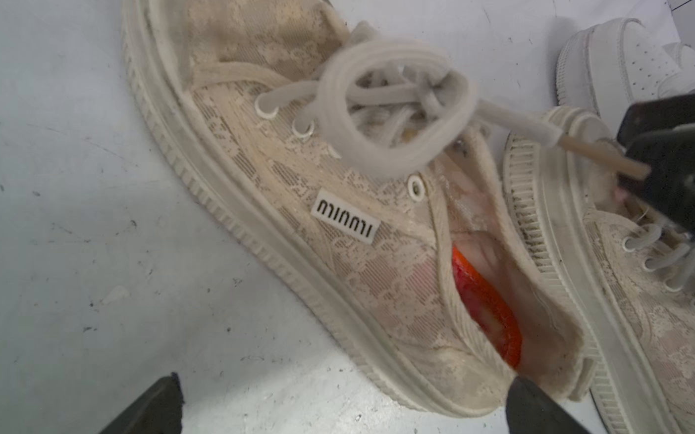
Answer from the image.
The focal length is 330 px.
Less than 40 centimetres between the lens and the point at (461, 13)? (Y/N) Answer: Y
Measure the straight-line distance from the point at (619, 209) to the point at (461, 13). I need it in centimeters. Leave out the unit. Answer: 17.1
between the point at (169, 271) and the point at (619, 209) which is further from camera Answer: point at (619, 209)
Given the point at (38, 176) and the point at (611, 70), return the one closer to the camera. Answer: point at (38, 176)
